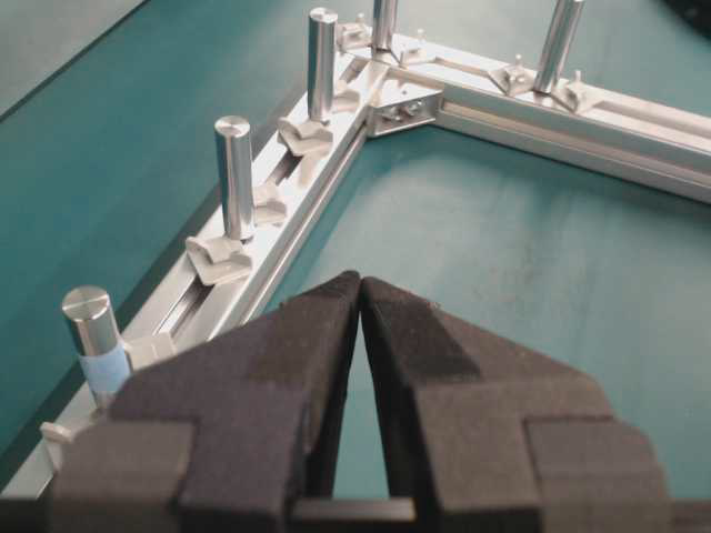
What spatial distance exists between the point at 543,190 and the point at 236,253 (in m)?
0.17

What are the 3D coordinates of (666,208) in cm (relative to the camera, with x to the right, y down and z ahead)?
(15.9, -2.7, 34.8)

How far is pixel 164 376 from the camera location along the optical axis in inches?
3.71

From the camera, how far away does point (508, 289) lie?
12.04 inches

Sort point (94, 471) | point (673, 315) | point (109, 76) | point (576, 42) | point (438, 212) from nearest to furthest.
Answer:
point (94, 471) < point (673, 315) < point (438, 212) < point (109, 76) < point (576, 42)

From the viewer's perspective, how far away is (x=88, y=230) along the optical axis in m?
0.31

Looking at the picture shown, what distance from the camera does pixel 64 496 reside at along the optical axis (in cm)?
8.5

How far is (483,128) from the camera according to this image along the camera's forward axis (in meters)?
0.37

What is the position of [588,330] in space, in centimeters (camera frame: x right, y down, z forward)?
(10.2, 2.8, 29.3)

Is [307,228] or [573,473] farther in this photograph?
[307,228]

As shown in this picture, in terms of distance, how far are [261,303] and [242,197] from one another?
5.17 inches

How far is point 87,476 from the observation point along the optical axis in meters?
0.09

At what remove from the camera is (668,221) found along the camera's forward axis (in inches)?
13.45

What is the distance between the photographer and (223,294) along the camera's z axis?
0.835 ft

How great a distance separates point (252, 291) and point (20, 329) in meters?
0.09

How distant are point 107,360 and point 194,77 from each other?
325mm

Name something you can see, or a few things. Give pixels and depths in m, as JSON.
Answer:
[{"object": "upright pegs", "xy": [234, 179], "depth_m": 0.253}]

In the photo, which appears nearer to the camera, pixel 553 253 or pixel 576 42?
pixel 553 253
